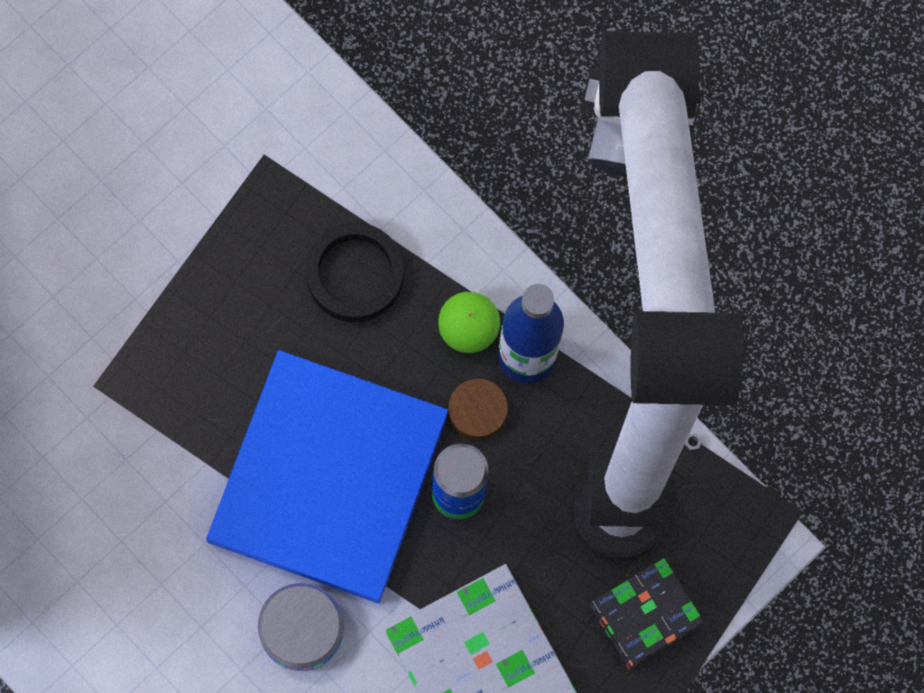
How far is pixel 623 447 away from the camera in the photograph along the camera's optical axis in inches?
89.60

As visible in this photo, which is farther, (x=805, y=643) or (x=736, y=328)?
(x=805, y=643)

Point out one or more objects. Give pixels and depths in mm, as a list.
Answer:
- bottle [531,336]: 2514 mm

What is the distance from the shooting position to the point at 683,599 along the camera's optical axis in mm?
2592

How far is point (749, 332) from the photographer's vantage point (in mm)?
3542

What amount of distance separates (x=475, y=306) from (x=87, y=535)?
1.499ft

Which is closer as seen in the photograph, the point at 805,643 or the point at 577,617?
the point at 577,617

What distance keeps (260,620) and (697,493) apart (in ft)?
1.523

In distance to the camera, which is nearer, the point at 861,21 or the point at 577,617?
the point at 577,617

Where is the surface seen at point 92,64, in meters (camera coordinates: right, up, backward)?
(-0.392, 0.299, -2.745)

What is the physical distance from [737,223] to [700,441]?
0.973m

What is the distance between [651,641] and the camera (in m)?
2.581

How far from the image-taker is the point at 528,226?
140.58 inches

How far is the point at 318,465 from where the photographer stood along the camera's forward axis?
2.620m

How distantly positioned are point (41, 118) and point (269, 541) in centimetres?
51.9

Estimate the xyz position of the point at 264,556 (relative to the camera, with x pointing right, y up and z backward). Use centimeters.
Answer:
(-19.8, -21.0, -259.7)

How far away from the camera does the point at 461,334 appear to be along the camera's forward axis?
8.625 ft

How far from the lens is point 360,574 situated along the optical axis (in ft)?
8.512
